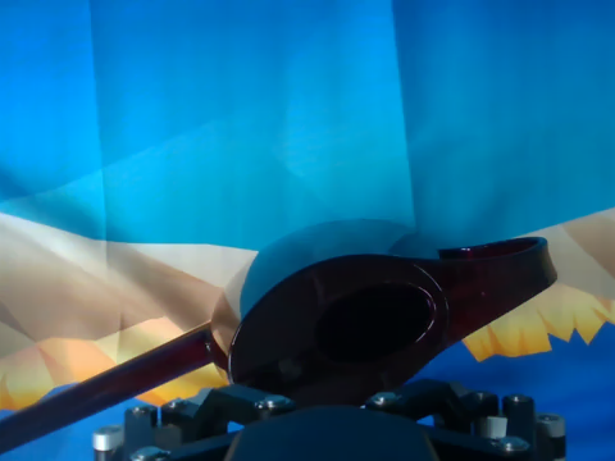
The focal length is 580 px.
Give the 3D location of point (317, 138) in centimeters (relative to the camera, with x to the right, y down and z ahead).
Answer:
(0.7, -6.6, 41.4)

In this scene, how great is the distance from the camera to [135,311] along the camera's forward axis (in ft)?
1.37

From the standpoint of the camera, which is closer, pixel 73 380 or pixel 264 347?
pixel 264 347

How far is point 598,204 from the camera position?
0.41 metres

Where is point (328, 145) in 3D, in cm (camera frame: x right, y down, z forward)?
(1.5, -6.1, 41.4)

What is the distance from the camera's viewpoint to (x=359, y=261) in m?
0.28

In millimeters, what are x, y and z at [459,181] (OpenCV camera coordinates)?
(109, -35, 409)

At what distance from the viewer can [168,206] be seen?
0.42m

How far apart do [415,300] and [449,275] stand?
0.02 meters

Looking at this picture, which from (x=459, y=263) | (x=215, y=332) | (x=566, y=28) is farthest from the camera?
(x=566, y=28)

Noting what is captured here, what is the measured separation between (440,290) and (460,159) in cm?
15.7

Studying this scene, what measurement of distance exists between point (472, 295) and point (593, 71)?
0.22m

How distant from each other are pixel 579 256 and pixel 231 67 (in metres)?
0.29

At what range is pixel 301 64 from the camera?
413 mm

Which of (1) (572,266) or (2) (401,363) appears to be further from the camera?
(1) (572,266)

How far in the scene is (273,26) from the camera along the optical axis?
413 millimetres

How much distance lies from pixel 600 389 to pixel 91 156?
403 mm

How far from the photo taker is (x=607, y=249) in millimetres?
411

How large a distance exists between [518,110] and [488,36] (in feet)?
0.19

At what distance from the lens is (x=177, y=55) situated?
16.40 inches

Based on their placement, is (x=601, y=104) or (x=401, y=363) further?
(x=601, y=104)

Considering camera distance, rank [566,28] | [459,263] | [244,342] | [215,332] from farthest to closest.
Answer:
[566,28] > [215,332] > [459,263] > [244,342]

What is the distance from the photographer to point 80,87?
42.0 centimetres
